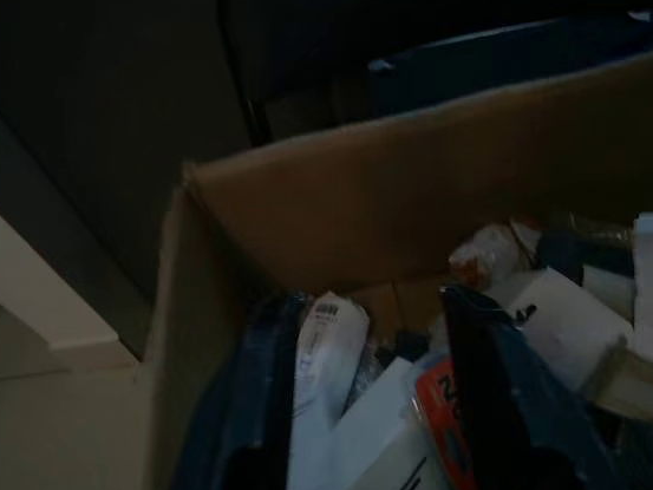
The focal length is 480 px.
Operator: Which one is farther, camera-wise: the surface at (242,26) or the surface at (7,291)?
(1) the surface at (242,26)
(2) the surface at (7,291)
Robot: (2) the surface at (7,291)
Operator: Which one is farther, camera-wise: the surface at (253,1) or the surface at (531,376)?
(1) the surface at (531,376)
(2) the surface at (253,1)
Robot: (2) the surface at (253,1)
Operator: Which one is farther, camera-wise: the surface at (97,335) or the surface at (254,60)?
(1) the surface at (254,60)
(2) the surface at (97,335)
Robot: (2) the surface at (97,335)
